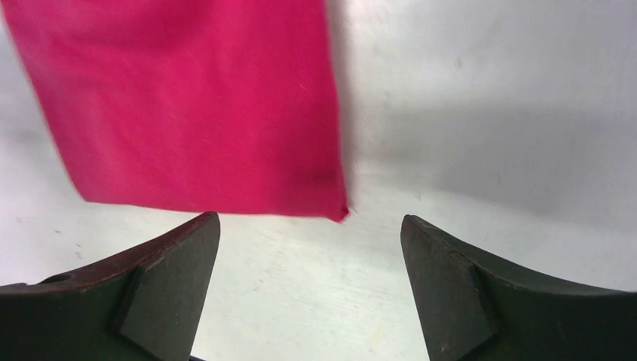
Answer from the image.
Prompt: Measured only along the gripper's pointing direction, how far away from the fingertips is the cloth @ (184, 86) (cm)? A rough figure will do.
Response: 8

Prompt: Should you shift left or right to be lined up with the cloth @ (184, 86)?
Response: left

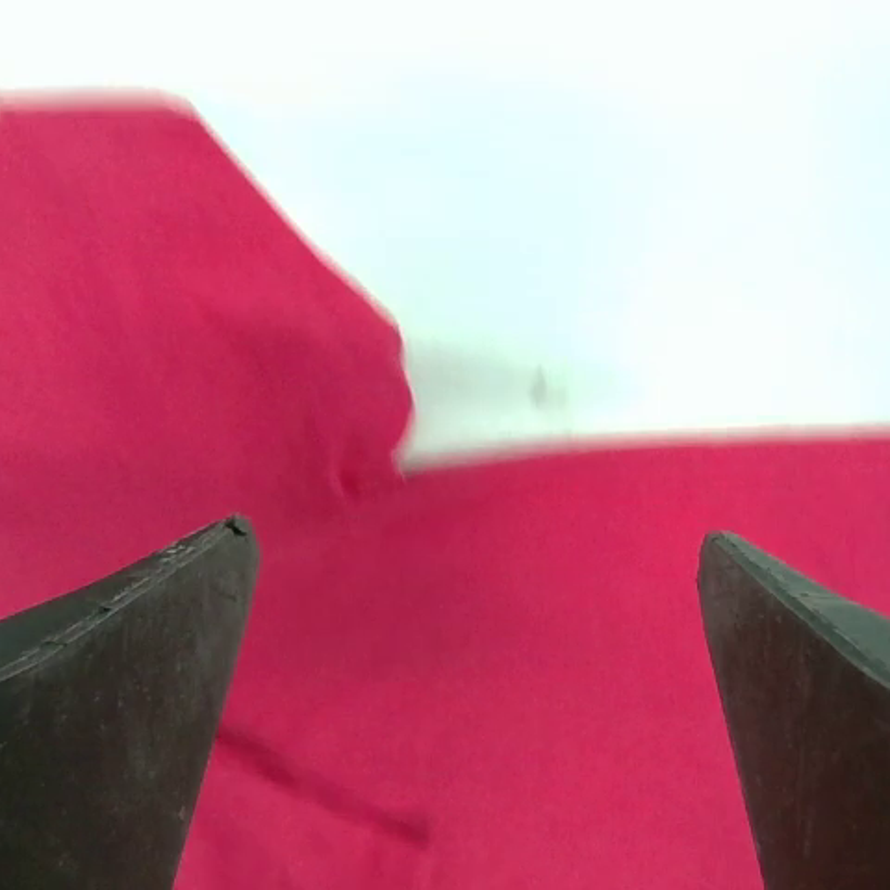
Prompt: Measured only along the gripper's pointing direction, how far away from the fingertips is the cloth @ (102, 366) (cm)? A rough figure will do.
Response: 10

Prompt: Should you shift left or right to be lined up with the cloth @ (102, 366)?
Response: left

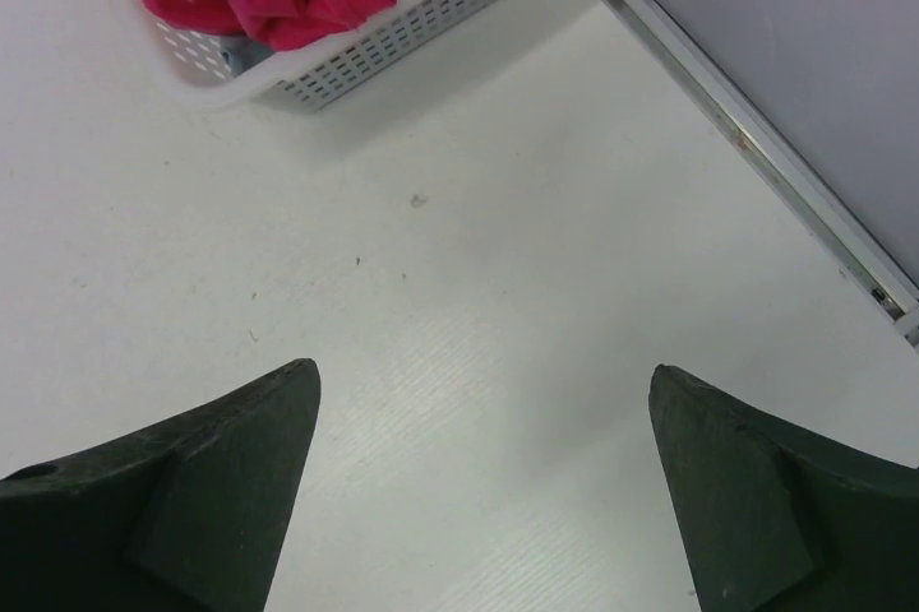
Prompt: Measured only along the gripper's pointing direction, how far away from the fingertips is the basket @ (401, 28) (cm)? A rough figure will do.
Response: 27

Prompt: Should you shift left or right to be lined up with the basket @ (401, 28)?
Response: left

